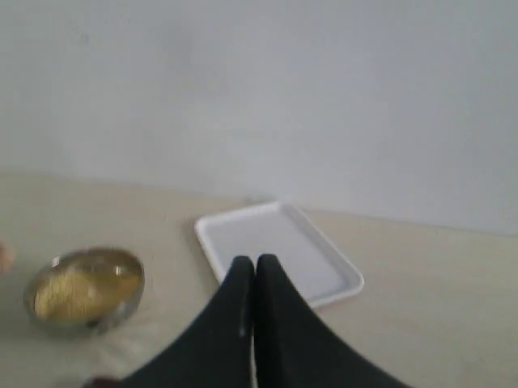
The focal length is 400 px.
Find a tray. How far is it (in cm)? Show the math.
Position in the image: (276, 228)
Endpoints: (195, 226), (360, 272)
Size in pixels = sqrt((360 - 195)^2 + (272 - 226)^2) = 171 px
Actual size: about 27.7 cm
Depth = focal length * actual size / size in pixels = 400 * 27.7 / 171 = 64.8 cm
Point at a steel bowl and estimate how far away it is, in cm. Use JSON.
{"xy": [117, 260], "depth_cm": 54.6}
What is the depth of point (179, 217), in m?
0.718
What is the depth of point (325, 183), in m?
0.710
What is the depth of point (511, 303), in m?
0.540
